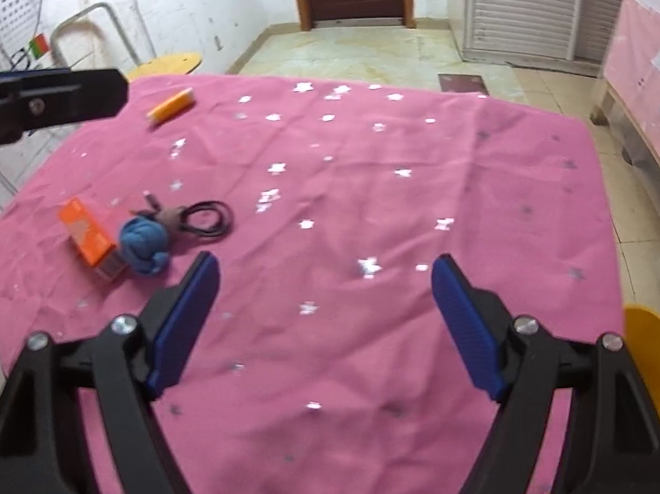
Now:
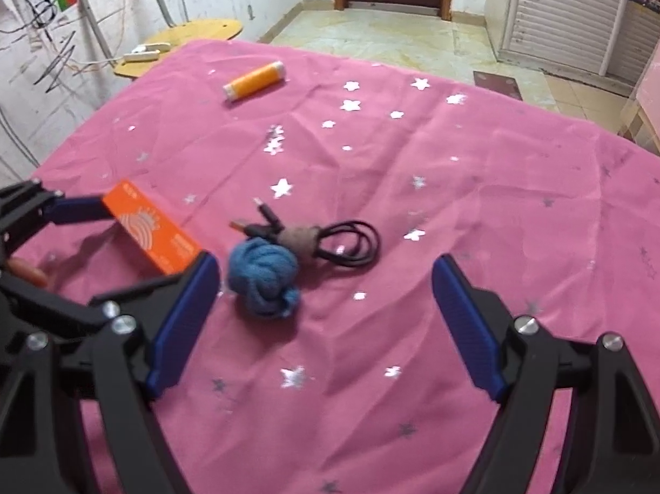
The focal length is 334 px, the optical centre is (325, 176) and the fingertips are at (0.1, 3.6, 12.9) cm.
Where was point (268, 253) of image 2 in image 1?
[141, 226]
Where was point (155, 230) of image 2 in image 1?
[87, 231]
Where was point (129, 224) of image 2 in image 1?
[72, 229]
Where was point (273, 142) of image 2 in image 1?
[174, 152]
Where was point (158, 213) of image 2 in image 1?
[90, 218]
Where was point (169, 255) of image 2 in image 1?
[93, 249]
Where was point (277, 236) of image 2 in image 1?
[157, 215]
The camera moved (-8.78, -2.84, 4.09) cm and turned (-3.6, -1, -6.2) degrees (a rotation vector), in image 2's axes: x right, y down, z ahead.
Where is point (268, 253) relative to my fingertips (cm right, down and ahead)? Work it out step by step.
Same point in image 1: (141, 226)
Lens distortion: too large to triangulate
Estimated depth ≈ 14.8 cm
Right of the camera = (x − centre x) × depth / focal length = (268 − 325) × 14.8 / 334 = -2.5 cm
Down from the camera = (y − centre y) × depth / focal length = (253 − 176) × 14.8 / 334 = 3.4 cm
From the fingertips = (right, down, depth) − fingertips = (-2.5, 3.4, 14.8) − (0.1, 3.6, 12.9) = (-2.6, -0.2, 1.9) cm
Between the fingers? no
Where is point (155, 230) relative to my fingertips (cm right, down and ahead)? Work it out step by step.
Same point in image 1: (87, 231)
Lens distortion: too large to triangulate
Estimated depth ≈ 16.1 cm
Right of the camera ≈ -9.1 cm
Down from the camera ≈ 2.9 cm
From the fingertips = (right, down, depth) − fingertips = (-9.1, 2.9, 16.1) − (0.1, 3.6, 12.9) = (-9.2, -0.7, 3.2) cm
Between the fingers? no
